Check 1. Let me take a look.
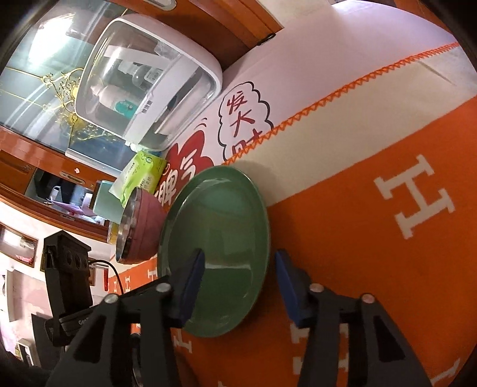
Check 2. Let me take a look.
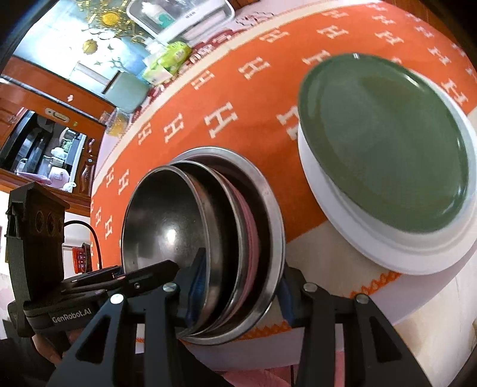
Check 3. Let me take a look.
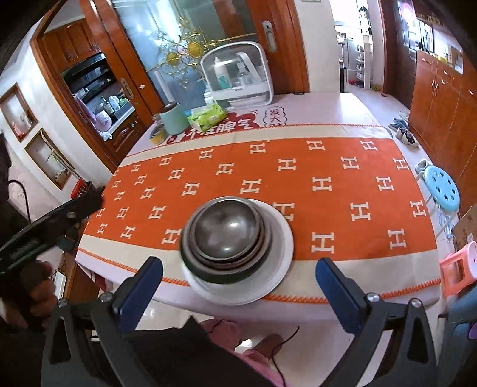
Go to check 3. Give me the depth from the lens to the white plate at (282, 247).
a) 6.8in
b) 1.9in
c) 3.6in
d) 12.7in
d
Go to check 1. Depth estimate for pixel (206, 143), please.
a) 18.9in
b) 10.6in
b
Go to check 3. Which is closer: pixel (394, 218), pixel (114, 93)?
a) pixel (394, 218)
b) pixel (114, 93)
a
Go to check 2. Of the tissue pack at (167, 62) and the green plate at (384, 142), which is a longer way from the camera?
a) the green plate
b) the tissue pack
b
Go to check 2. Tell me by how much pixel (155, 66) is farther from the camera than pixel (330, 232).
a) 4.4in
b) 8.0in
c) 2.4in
b
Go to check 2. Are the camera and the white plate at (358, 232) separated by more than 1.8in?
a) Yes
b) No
a
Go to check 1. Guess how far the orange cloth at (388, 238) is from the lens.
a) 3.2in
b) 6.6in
a
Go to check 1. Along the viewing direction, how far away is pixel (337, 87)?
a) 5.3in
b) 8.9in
a
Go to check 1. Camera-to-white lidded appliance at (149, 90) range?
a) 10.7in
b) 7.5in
a
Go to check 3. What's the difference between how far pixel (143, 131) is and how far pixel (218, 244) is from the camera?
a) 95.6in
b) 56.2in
b
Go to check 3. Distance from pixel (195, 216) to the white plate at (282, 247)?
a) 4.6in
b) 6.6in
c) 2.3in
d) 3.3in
b
